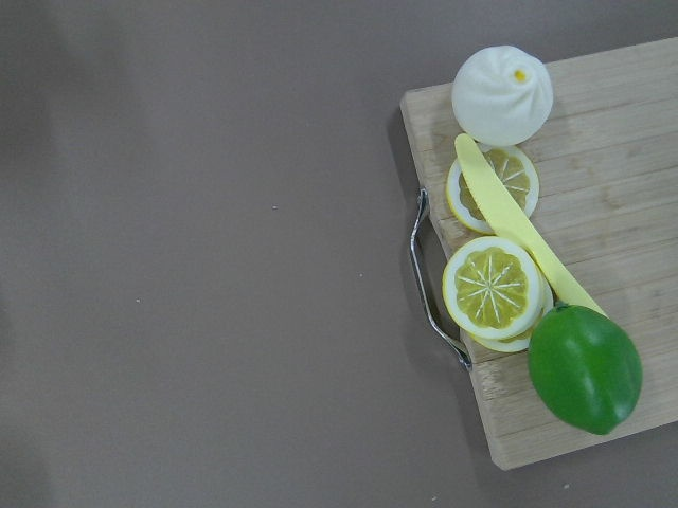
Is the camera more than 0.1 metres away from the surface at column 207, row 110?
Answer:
yes
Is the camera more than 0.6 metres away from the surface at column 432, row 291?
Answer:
no
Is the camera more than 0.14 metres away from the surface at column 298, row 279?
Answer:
yes
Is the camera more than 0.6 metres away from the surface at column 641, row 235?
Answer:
no
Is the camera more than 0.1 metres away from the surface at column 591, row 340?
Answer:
yes
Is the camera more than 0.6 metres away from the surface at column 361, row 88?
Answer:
no
